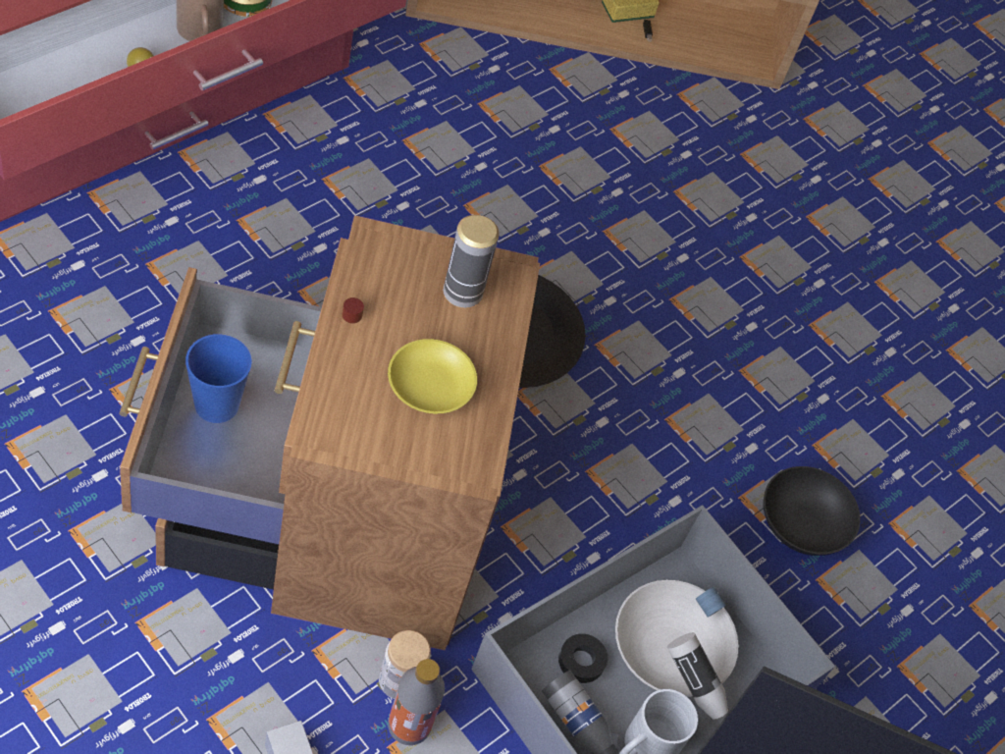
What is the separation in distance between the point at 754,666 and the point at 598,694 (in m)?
0.247

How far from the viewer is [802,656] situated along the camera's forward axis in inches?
88.80

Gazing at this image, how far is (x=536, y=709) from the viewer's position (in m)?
2.103

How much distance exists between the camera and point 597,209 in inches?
109.18

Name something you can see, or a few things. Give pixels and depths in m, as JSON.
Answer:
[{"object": "cup", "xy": [218, 369], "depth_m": 2.210}, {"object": "bowl", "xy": [432, 376], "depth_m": 1.978}]

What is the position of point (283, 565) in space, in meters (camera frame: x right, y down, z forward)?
(-0.295, 0.253, 2.108)

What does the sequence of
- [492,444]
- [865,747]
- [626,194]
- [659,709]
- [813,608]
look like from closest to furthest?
[865,747] → [492,444] → [659,709] → [813,608] → [626,194]

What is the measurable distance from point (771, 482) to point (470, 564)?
636mm

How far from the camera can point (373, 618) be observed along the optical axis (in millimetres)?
2197

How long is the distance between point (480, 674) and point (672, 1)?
1.501 metres

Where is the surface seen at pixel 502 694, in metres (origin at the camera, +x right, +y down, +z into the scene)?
(-0.001, 0.443, 2.183)

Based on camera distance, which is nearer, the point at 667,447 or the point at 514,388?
the point at 514,388

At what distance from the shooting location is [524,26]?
297.8 cm

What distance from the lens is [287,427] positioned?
2.224m

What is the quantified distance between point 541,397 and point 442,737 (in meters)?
0.604

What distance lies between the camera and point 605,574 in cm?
226.5

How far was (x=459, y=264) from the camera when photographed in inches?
78.04
